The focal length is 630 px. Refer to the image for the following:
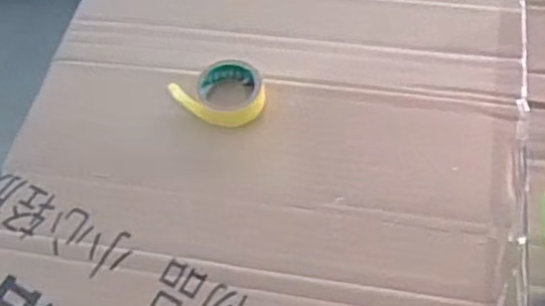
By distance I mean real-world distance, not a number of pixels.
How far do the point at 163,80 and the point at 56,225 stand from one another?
0.134 m

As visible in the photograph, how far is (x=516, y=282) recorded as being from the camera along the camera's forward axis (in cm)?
37.2

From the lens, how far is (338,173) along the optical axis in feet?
1.380

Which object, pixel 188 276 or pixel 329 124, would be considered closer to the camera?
pixel 188 276

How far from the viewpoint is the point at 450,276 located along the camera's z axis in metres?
0.377

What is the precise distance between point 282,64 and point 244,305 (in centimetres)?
18.8

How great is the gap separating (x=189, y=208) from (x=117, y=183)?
5.5 cm

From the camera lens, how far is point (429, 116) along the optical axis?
44.5 centimetres

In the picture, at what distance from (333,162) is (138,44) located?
189 millimetres

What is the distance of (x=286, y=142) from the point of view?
1.430 feet

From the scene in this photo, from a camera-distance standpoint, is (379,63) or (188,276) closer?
(188,276)

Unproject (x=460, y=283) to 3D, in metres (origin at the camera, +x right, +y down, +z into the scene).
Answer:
(0.112, 0.077, 0.374)

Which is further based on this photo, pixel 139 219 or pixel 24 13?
pixel 24 13

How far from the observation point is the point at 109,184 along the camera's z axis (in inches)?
16.80

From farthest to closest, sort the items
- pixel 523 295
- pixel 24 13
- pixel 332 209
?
1. pixel 24 13
2. pixel 332 209
3. pixel 523 295

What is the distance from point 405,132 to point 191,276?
0.576 feet

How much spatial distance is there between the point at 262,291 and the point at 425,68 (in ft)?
0.686

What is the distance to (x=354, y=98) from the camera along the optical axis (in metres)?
0.456

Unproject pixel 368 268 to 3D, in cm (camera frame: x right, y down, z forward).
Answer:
(5.8, 7.0, 38.4)

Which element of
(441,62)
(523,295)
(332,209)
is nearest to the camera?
(523,295)

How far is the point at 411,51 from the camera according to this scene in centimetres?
48.0

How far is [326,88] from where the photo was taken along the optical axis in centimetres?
46.2

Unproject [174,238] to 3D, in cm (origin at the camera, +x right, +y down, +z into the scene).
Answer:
(-6.2, 5.4, 40.1)
